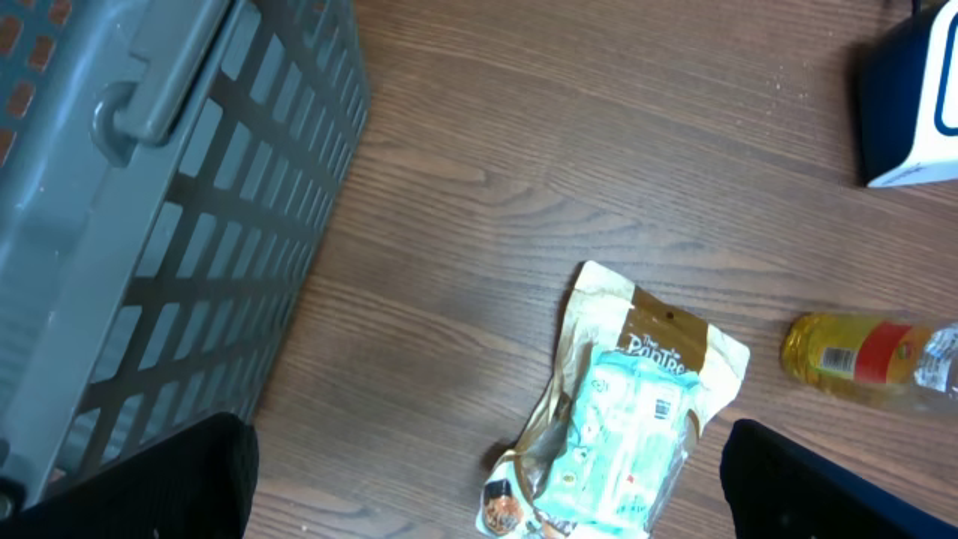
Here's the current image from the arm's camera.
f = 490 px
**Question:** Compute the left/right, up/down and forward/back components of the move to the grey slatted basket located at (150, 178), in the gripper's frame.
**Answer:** left: 9.5 cm; up: 3.5 cm; forward: 6.6 cm

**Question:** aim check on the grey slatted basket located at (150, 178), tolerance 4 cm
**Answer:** no

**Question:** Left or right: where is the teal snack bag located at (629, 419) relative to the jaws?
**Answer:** right

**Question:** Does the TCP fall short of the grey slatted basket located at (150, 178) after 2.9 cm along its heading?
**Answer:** yes

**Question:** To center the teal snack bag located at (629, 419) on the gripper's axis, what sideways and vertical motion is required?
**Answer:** right: 10.4 cm; down: 17.0 cm

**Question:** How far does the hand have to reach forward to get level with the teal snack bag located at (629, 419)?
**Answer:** 18.7 cm

